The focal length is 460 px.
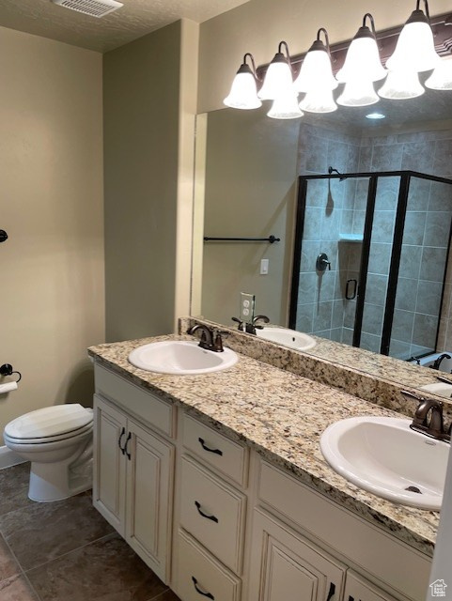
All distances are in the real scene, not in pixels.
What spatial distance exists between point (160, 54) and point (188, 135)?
17.3 inches

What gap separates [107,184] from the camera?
2.79 metres

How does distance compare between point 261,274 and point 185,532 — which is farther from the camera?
point 261,274

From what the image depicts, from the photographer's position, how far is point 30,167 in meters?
2.55

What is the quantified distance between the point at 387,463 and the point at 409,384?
295mm

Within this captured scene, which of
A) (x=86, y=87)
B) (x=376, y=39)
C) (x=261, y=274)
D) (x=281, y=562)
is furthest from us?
(x=86, y=87)

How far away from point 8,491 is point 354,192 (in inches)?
91.7

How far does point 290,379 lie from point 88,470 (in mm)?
1431

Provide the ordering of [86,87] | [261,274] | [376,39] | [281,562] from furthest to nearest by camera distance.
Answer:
[86,87], [261,274], [376,39], [281,562]

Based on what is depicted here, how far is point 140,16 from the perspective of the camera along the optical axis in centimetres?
213

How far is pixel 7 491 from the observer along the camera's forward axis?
248 centimetres

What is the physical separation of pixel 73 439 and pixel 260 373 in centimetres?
110

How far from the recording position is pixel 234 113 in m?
2.17

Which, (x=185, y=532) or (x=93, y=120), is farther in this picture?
(x=93, y=120)

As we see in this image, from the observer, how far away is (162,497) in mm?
1719

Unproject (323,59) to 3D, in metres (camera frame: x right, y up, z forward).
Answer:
(0.35, 0.87, 1.65)

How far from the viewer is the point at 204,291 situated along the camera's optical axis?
2.43 metres

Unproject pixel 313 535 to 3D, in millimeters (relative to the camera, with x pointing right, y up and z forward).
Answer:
(224, -604, 1173)

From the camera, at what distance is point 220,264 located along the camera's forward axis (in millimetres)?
2357

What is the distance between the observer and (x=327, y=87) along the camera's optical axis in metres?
1.74

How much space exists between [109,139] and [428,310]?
2060 millimetres

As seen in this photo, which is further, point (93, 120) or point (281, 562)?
point (93, 120)

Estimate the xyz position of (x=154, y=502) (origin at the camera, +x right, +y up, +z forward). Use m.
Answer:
(-0.27, -0.78, 1.76)
